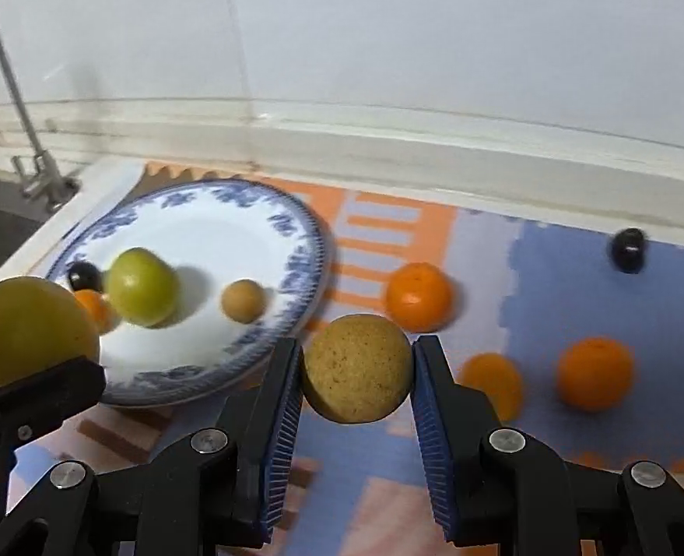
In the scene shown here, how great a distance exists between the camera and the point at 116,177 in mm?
444

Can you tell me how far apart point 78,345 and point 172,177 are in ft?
0.98

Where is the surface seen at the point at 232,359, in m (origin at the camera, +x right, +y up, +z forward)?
(-0.061, -0.046, 0.260)

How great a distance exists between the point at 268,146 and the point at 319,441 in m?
0.27

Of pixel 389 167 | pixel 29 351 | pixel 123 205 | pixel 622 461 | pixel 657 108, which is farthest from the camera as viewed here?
pixel 123 205

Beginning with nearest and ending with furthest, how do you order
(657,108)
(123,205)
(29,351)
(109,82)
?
(29,351) < (657,108) < (123,205) < (109,82)

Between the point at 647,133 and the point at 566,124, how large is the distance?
64mm

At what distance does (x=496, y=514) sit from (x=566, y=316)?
0.23 meters

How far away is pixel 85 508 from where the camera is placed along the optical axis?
0.06 metres

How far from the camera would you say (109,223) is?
36.7 centimetres

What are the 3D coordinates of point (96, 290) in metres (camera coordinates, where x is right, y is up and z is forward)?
(-0.175, -0.013, 0.312)

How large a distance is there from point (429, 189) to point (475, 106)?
7.7 centimetres

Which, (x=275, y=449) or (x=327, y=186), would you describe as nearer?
(x=275, y=449)

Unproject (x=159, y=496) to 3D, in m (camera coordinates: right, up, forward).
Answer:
(-0.029, -0.036, 0.068)

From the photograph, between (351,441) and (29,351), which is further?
(351,441)

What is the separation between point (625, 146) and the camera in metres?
0.30

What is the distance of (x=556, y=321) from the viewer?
26.7 centimetres

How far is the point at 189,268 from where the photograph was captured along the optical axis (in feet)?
1.09

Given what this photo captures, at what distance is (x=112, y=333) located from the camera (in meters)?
0.29

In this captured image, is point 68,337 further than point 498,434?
Yes

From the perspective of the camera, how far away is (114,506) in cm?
6.7

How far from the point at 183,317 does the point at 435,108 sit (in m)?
0.24

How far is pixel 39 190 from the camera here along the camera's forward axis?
0.42 m
